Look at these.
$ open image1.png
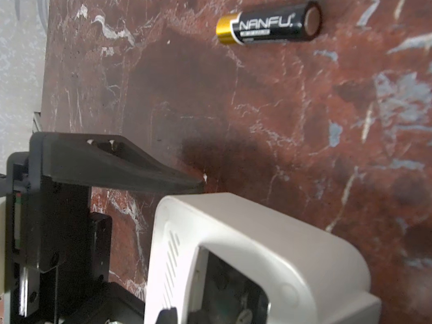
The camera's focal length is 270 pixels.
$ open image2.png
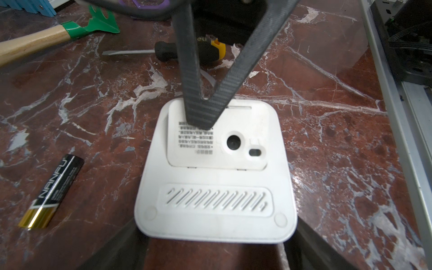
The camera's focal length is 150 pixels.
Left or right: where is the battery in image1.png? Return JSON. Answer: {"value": "right"}
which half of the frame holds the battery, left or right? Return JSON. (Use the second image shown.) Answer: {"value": "left"}
